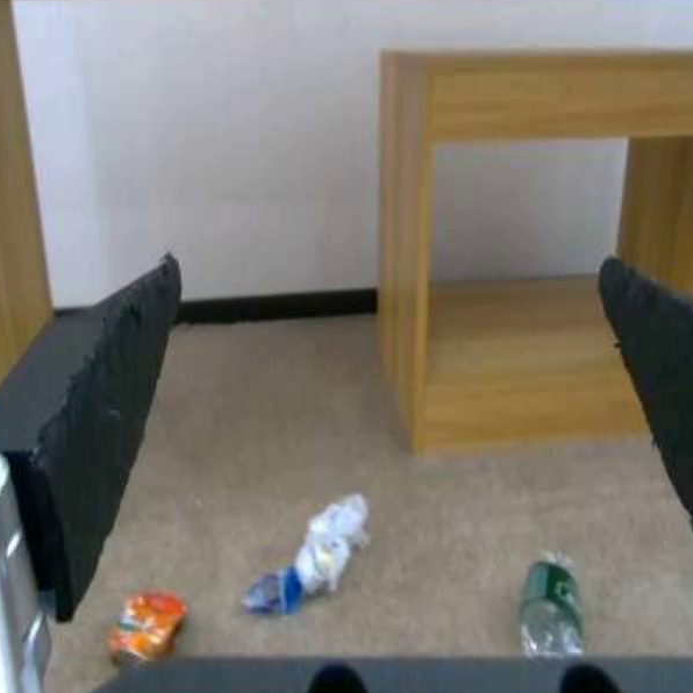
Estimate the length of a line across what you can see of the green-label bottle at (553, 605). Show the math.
True span ≈ 6.5 cm
Edges: (518, 607), (579, 605)
Span in pixels = √((579 - 518)² + (607 - 605)²) = 61 px
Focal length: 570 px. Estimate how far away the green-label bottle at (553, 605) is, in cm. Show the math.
Depth = focal length × true span / span in pixels = 570 × 6.5 / 61 = 60.7 cm
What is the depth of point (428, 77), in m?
0.766
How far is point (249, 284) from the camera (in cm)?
130.3
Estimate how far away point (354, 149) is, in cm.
126.0
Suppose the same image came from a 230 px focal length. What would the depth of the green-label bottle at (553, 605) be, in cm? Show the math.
Depth = focal length × true span / span in pixels = 230 × 6.5 / 61 = 24.5 cm
